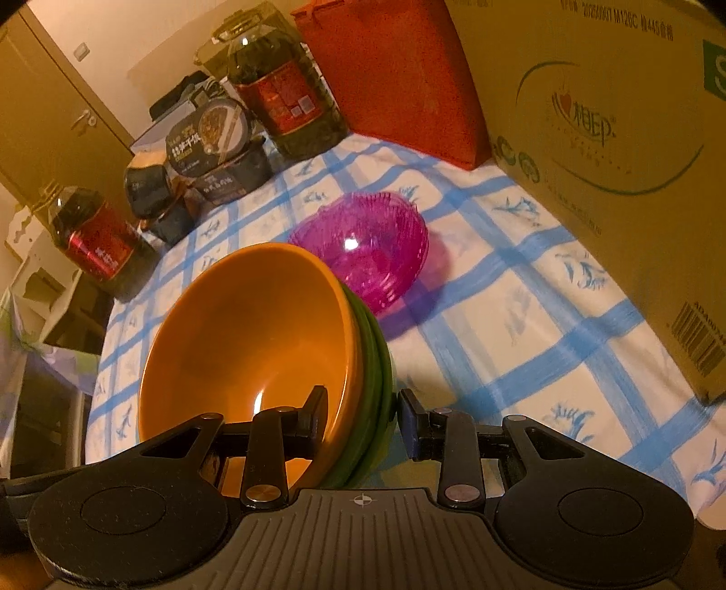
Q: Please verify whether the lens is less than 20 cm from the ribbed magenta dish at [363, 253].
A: No.
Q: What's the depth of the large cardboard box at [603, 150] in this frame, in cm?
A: About 18.4 cm.
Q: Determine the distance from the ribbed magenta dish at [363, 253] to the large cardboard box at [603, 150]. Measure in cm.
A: About 28.3 cm.
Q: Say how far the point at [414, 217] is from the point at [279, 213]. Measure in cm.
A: About 29.0 cm.
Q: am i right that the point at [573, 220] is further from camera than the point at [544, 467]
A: Yes.
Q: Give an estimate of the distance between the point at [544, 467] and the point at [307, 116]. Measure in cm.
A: About 65.5 cm.
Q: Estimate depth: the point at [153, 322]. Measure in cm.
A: About 54.3 cm.
